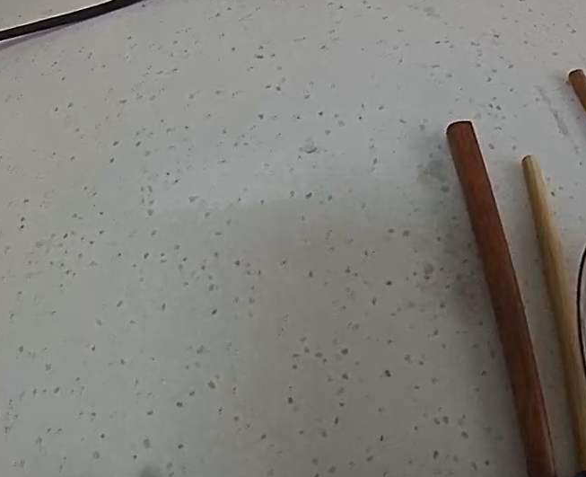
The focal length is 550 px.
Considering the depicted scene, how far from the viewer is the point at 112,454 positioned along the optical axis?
119 millimetres

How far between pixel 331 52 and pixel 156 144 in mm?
57

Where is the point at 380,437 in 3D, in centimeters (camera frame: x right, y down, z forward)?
(1.9, 4.3, 11.3)

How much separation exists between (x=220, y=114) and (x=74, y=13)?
8.1 cm

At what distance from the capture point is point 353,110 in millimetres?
149

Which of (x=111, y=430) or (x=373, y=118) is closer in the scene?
(x=111, y=430)

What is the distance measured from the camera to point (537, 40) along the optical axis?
15.5cm

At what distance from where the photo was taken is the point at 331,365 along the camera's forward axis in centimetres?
12.1

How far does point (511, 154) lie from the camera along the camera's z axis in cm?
13.9

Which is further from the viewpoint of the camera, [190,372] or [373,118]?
[373,118]

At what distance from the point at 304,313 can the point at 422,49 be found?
0.087 metres

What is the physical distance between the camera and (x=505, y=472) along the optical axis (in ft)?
0.350

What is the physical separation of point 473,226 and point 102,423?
4.01 inches

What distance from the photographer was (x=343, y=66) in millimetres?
156

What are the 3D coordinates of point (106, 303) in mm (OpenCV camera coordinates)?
(-48, 15, 134)

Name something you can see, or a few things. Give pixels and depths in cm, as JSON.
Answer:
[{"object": "pale chopstick", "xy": [557, 295], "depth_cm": 12.0}, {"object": "dark brown chopstick", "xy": [503, 322], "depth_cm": 11.9}]

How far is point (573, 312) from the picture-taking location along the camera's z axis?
4.63 inches

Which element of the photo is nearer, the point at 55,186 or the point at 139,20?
the point at 55,186
